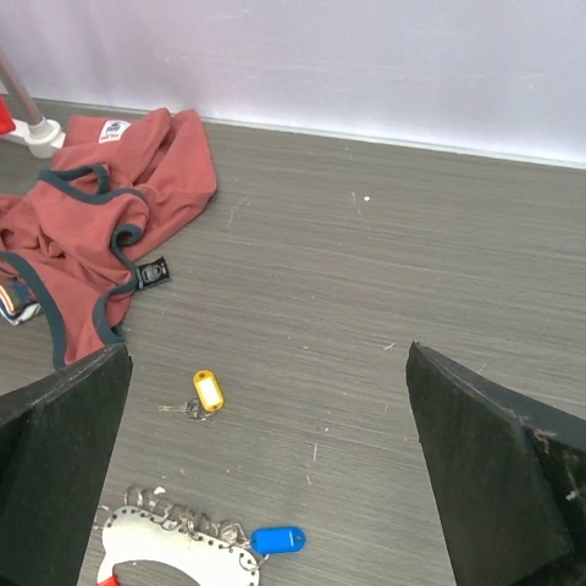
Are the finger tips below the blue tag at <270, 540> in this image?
no
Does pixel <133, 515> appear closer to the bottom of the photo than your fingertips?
yes
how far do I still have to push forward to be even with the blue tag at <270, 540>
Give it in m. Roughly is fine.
0.02
